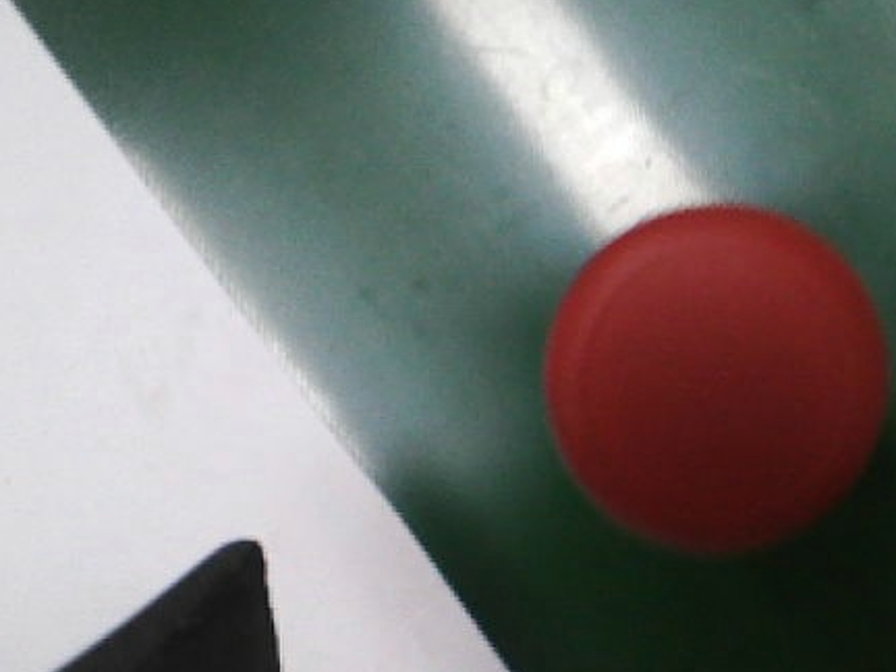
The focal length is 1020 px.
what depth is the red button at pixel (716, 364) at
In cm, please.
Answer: approx. 11 centimetres
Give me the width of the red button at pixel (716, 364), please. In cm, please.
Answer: approx. 4 centimetres
